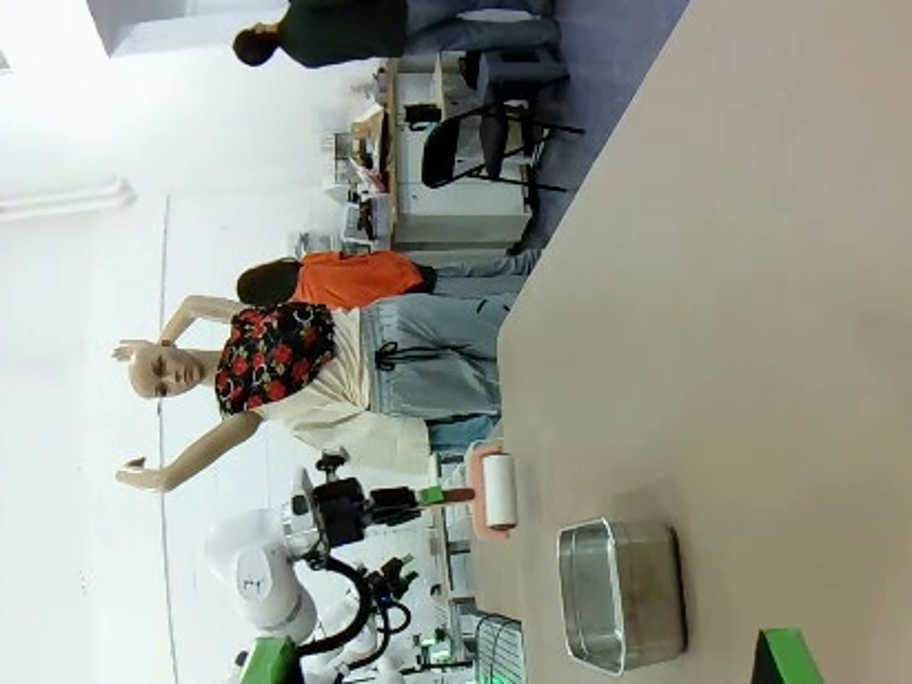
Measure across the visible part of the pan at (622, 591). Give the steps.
True size ≈ 11.4 cm
Opposite edges: (615, 521), (629, 669)
Size in pixels = √((629 - 615)² + (669 - 521)²) = 149 px
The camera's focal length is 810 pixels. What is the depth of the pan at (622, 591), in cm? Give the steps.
Depth = focal length · true size / size in pixels = 810 · 11.4 / 149 = 62.0 cm
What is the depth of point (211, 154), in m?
4.433
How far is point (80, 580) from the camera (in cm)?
425.5
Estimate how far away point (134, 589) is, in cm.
435.6
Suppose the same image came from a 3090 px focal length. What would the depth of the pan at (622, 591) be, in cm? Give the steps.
Depth = focal length · true size / size in pixels = 3090 · 11.4 / 149 = 236.4 cm
